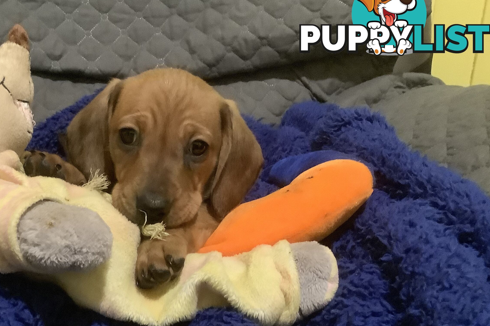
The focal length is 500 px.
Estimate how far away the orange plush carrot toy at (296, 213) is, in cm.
40.9
